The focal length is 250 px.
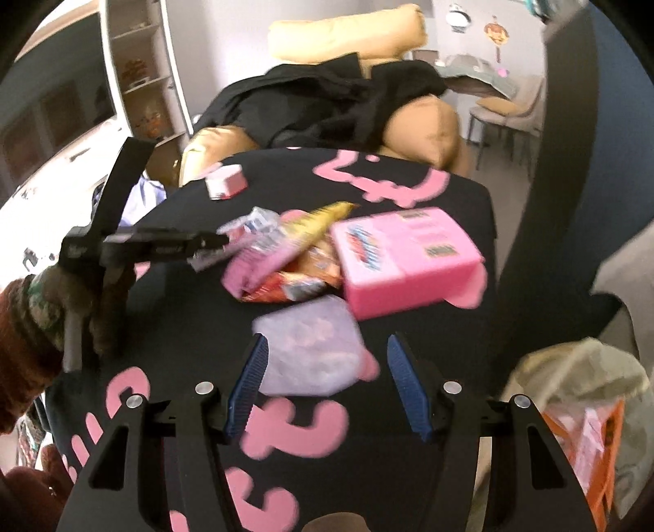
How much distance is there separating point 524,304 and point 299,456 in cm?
50.7

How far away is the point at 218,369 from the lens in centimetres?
17.2

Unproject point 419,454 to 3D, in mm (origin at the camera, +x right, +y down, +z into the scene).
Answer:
(57, 111, 121)

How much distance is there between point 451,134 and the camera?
1.200ft

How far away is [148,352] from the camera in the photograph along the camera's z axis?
0.182m

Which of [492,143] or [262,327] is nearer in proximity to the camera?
[262,327]

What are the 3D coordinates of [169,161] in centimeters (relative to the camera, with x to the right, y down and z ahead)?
(-118.7, -85.0, 147.8)

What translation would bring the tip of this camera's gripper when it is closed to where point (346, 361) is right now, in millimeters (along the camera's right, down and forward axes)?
(12, 24, 43)

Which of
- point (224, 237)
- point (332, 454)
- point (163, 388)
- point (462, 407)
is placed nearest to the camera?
point (462, 407)

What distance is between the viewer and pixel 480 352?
164 mm

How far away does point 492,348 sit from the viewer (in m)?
0.164

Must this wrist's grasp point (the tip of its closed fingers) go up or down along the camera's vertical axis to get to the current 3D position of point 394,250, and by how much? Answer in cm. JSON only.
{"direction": "up", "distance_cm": 5.5}

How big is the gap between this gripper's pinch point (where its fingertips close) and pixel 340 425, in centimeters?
6.0

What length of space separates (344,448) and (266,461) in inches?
1.99

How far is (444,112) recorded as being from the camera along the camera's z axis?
14.14 inches

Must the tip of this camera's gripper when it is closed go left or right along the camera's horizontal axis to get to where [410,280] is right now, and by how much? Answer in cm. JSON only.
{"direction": "right", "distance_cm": 5.7}

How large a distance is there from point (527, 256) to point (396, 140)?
1.397 ft

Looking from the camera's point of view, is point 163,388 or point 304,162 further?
point 304,162

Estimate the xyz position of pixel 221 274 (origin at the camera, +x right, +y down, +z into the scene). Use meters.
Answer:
(-0.109, -0.001, 0.244)

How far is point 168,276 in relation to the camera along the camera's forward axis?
0.250 meters

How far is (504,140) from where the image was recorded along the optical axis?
6.883 ft

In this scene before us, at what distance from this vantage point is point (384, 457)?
0.123 meters

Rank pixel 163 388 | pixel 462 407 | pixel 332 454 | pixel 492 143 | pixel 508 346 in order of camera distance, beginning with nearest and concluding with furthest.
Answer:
pixel 462 407, pixel 332 454, pixel 163 388, pixel 508 346, pixel 492 143

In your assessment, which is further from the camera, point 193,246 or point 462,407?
point 193,246

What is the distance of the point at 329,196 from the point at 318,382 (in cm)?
24.9

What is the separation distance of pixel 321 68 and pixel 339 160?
51.4cm

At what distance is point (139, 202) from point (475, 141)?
288.6cm
